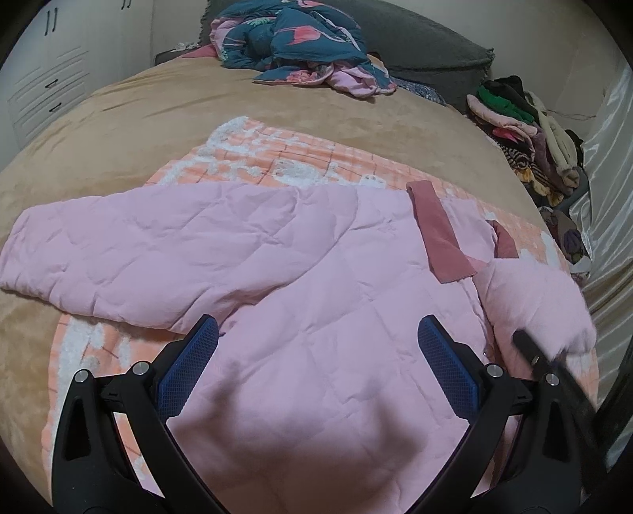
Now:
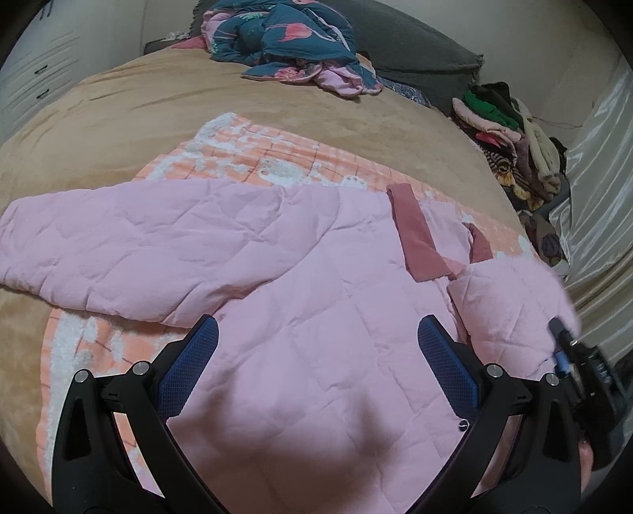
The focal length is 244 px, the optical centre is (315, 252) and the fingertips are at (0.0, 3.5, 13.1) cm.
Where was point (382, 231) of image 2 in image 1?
[403, 230]
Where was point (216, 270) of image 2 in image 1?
[226, 274]
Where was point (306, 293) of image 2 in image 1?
[323, 298]
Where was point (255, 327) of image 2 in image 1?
[268, 335]
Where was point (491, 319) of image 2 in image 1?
[514, 320]
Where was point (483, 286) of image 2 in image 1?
[505, 286]
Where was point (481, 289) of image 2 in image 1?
[503, 289]
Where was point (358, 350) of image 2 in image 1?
[378, 358]
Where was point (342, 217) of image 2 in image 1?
[361, 217]
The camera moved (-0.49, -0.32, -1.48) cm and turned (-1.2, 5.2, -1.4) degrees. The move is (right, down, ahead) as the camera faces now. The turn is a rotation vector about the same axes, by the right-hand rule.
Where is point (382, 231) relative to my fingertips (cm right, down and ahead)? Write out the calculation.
Same point in image 1: (403, 230)
Lens distortion: small
Without the rotation = (403, 230) rotated by (1.2, -5.2, 1.4) degrees = (379, 227)
Shift in y = 227 - 231 = -4 px, too small to triangulate
Depth ~ 31.0 cm
Right of the camera ~ 8.7 cm
Down from the camera ~ -2.8 cm
Offset = (right, down, depth) - fingertips = (8.7, -2.8, 31.0) - (0.0, 3.5, 13.1) = (8.7, -6.3, 17.9) cm
Is that point where the fingertips would close? no
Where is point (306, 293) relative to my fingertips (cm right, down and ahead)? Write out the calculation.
Same point in image 1: (323, 298)
Lens distortion: small
Without the rotation = (323, 298) rotated by (1.2, -5.2, 1.4) degrees = (300, 293)
Shift in x = 300 - 306 = -6 px, too small to triangulate
Depth ~ 22.2 cm
Right of the camera = (x - centre x) * depth / focal length = (306 - 315) * 22.2 / 244 = -0.8 cm
Down from the camera = (y - centre y) * depth / focal length = (293 - 252) * 22.2 / 244 = 3.7 cm
Offset = (right, down, depth) - fingertips = (-0.8, 3.7, 22.2) - (0.0, 3.5, 13.1) = (-0.8, 0.2, 9.1) cm
Is that point where the fingertips would close? no
